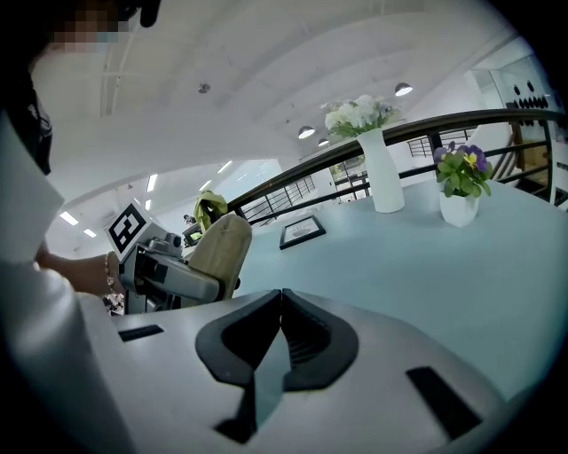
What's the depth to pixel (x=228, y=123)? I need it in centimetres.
293.9 cm
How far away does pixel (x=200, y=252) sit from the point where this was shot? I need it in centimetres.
13.9 cm
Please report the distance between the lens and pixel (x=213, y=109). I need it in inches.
98.3 in
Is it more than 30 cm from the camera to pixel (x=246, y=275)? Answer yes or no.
yes
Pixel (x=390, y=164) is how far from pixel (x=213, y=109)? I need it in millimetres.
4003 mm
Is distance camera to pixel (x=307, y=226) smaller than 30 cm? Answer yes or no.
no
